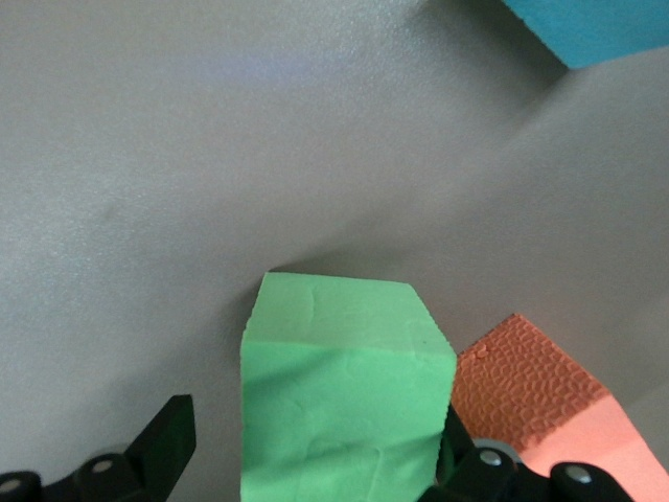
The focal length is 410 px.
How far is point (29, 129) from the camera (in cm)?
14.5
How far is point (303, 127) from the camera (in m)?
0.150
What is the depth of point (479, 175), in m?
0.157
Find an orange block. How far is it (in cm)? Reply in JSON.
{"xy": [524, 394], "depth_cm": 14.1}
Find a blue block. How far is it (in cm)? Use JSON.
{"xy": [586, 31], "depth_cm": 12.5}
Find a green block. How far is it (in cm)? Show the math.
Location: (349, 361)
Opposite edges: (243, 387), (451, 387)
Span in pixels = 451 - 243 = 208 px
Real span ≈ 5.6 cm
Depth = focal length · real span / span in pixels = 410 · 5.6 / 208 = 11.0 cm
